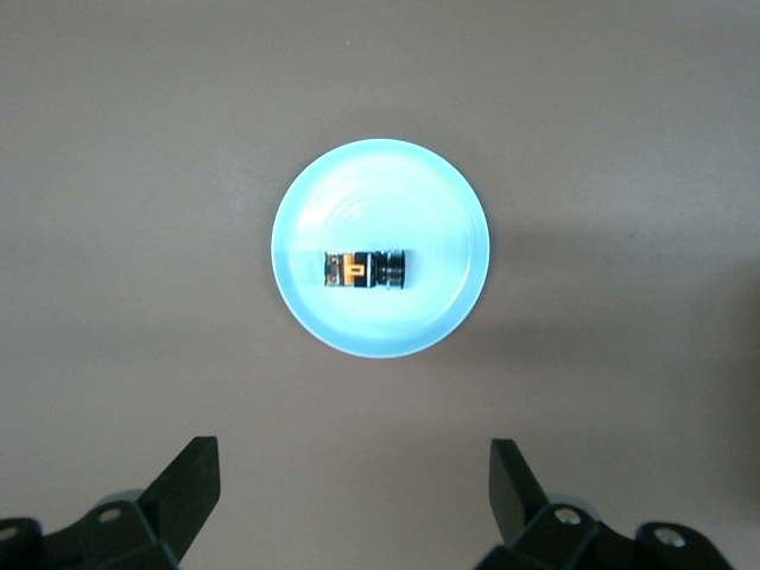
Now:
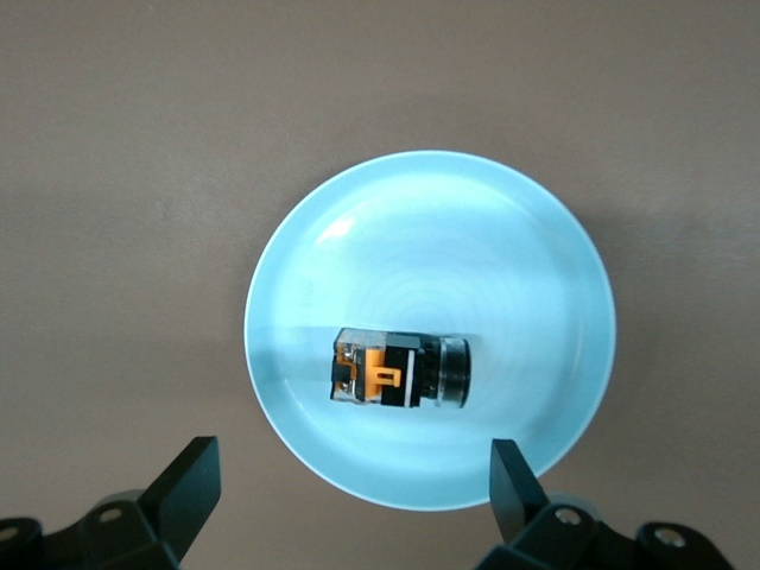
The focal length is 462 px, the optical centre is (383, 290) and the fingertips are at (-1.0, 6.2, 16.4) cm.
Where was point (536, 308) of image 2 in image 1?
[446, 233]
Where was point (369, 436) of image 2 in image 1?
[348, 308]
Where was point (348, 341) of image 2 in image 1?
[333, 253]
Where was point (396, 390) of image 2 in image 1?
[362, 277]
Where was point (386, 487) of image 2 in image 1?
[361, 342]
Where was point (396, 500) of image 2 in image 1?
[367, 349]
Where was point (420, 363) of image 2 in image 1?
[375, 261]
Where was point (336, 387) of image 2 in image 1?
[327, 278]
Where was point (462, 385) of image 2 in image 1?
[400, 275]
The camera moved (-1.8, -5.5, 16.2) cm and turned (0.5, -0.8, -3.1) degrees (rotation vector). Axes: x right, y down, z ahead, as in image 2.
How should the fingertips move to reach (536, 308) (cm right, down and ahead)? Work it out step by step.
Same point in image 1: (446, 233)
Lens distortion: small
With the camera's turn undone = (446, 233) rotated by (-0.5, 0.8, 3.1) degrees = (455, 241)
Shift in x = 455 - 536 = -81 px
Pixels from centre = 455 - 383 = 72 px
Depth = (focal length * move right - pixels from centre * move ahead) / shift = (462 * (-1.8) - 72 * 16.2) / (-81) = (-831.6 - 1166.4) / (-81) = -1998 / (-81) = 24.7 cm
Right of the camera = (x - centre x) * depth / focal length = (536 - 383) * 24.7 / 462 = 8.2 cm
Down from the camera = (y - centre y) * depth / focal length = (308 - 290) * 24.7 / 462 = 1.0 cm
Offset = (right, down, depth) - fingertips = (8.2, 1.0, 24.7) - (-1.0, 6.2, 16.4) = (9.2, -5.2, 8.3) cm
If I closed now, would that point be between the fingertips? no
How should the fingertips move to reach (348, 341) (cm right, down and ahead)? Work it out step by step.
Same point in image 1: (333, 253)
Lens distortion: small
With the camera's turn undone = (333, 253) rotated by (-0.5, 0.8, 3.1) degrees = (342, 255)
Shift in y = 255 - 341 = -86 px
Pixels from centre = 255 - 290 = -35 px
Depth = (focal length * move down - pixels from centre * move ahead) / shift = (462 * (-5.5) - (-35) * 16.2) / (-86) = (-2541 - (-567)) / (-86) = -1974 / (-86) = 23.0 cm
Right of the camera = (x - centre x) * depth / focal length = (348 - 383) * 23.0 / 462 = -1.7 cm
Down from the camera = (y - centre y) * depth / focal length = (341 - 290) * 23.0 / 462 = 2.5 cm
Offset = (right, down, depth) - fingertips = (-1.7, 2.5, 23.0) - (-1.0, 6.2, 16.4) = (-0.7, -3.7, 6.6) cm
If I closed now, would that point be between the fingertips? no
